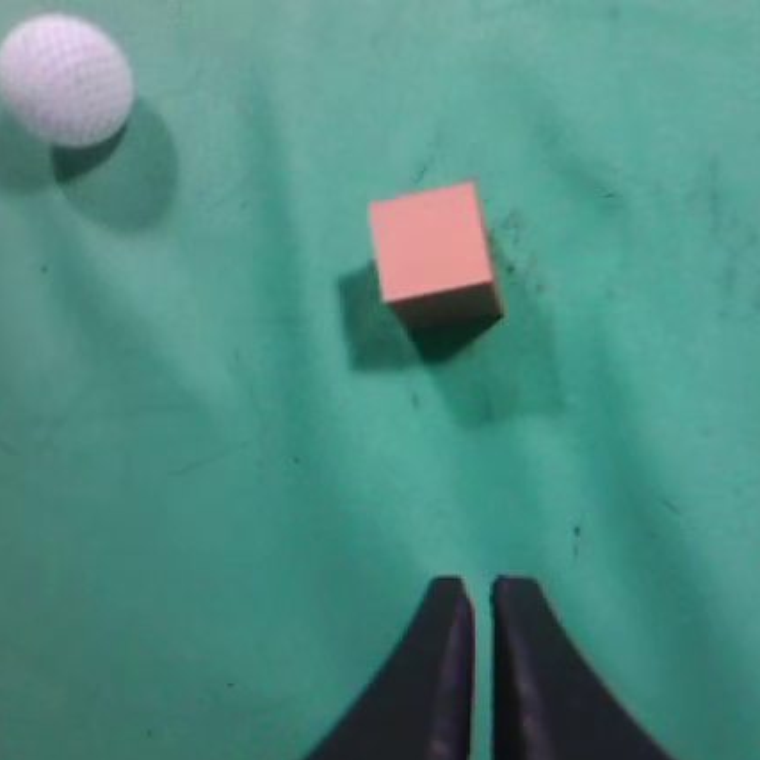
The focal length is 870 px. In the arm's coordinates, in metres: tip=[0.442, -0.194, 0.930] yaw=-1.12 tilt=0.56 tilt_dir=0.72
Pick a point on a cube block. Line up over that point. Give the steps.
Cube block: pixel (431, 239)
Spot straight below the gripper: (542, 533)
Offset right in the picture ~ -0.028 m
Offset up in the picture ~ 0.081 m
Picture right, in the arm's axes = (cos(yaw), sin(yaw)) = (cos(-1.12), sin(-1.12)) = (0.436, -0.900)
Picture up, in the arm's axes = (-sin(yaw), cos(yaw)) = (0.900, 0.436)
Move = offset right * picture right + offset up * picture up = -0.028 * (0.436, -0.900) + 0.081 * (0.900, 0.436) = (0.061, 0.061) m
Goal = tip + move = (0.442, -0.194) + (0.061, 0.061) = (0.503, -0.133) m
Length of the move = sqrt(0.061**2 + 0.061**2) = 0.086 m
Lined up to begin with (within 0.02 m)? 0.086 >= 0.02, so no
